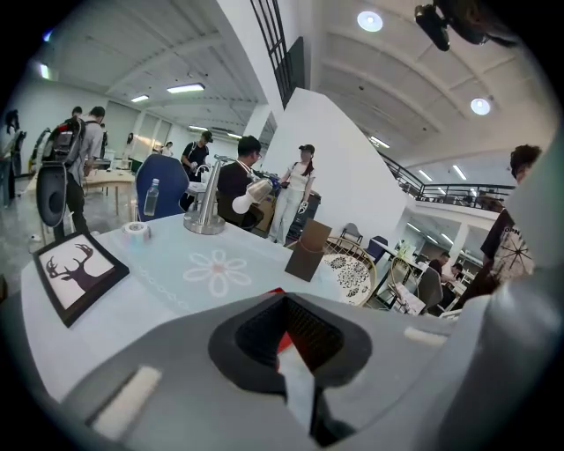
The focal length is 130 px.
Quick one: depth of the spot at (185, 216)? Reply in plain English.
The camera is 0.399 metres from the spot at (185, 216).

how far away is the spot at (326, 173) from the camera in this shot
Reply in plain English.
The camera is 2.796 metres from the spot at (326, 173).

the depth at the spot at (221, 293)? Reply in plain English.
Roughly 0.223 metres.

Which of the spot at (298, 296) and the spot at (363, 137) is the camera farther from? Reply in plain English.
That's the spot at (363, 137).

What is the depth value of the spot at (183, 311)? Reply in plain English.
About 0.157 metres from the camera.

What's the z-distance of the spot at (304, 184) from the camera? Reply in plain English.
I'd estimate 1.947 metres.

Q: distance between the spot at (183, 311) and the spot at (326, 173)? Reply in plain English.
About 3.172 metres apart.

